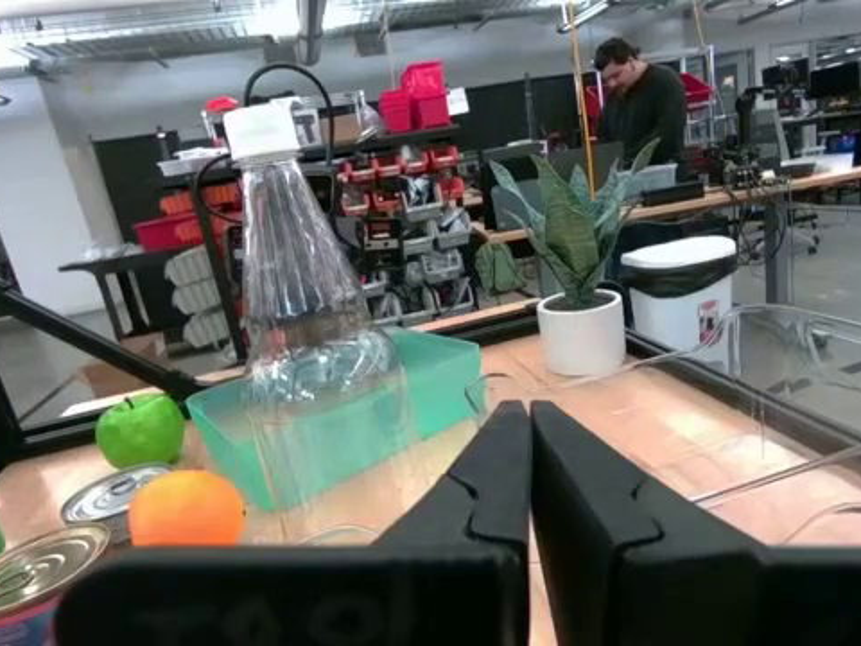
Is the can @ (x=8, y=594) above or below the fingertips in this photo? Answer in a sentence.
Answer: The can @ (x=8, y=594) appears below the fingertips in the photo.
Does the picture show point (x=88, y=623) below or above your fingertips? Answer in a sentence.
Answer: Point (x=88, y=623) appears below the fingertips in the picture.
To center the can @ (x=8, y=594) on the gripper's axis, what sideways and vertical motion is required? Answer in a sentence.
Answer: The move is 29.7 cm left and 22.7 cm down.
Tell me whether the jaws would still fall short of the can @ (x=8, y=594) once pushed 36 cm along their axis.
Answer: no
